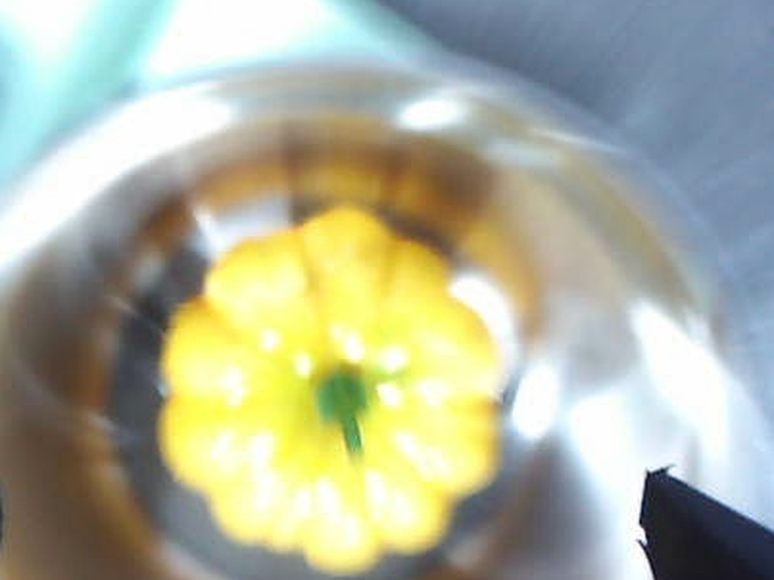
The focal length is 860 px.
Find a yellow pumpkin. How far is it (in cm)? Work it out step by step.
Position in the image: (335, 394)
Edge pixels: (165, 460), (490, 336)
Span in the image = √((490 − 165)² + (460 − 336)²) = 348 px
True span ≈ 7.9 cm
Distance from the camera = focal length × true span / span in the image = 860 × 7.9 / 348 = 19.5 cm
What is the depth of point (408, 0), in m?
0.282
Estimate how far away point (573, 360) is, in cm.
18.1
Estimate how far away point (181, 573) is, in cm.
21.9
